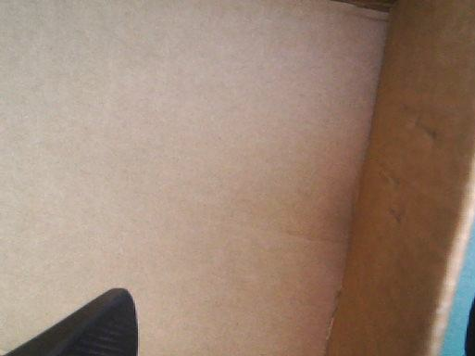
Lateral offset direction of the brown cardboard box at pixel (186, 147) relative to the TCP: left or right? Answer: left
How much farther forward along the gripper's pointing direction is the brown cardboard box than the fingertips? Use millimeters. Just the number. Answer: 85
